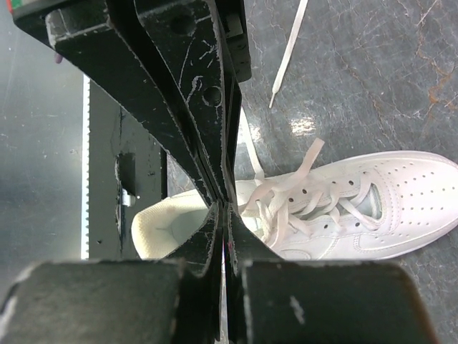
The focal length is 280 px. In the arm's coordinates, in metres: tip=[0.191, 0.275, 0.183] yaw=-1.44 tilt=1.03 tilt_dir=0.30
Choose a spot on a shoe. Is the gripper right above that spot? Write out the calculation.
Shoe: pixel (379, 206)
Going straight down, the gripper lands at: (246, 211)
Error right in the image ≈ 0.097 m
Error up in the image ≈ 0.003 m
Image right, in the arm's axes = (cos(yaw), sin(yaw)) = (cos(-1.44), sin(-1.44)) = (0.130, -0.991)
Image up, in the arm's axes = (-sin(yaw), cos(yaw)) = (0.991, 0.130)
Move = error right × image right + error up × image up = 0.097 × (0.130, -0.991) + 0.003 × (0.991, 0.130) = (0.016, -0.096) m
Target = tip + move = (0.191, 0.275) + (0.016, -0.096) = (0.207, 0.179) m
Distance to move = √(0.016² + (-0.096)²) = 0.097 m
Lined up (within 0.02 m)? 0.097 ≥ 0.02, so no
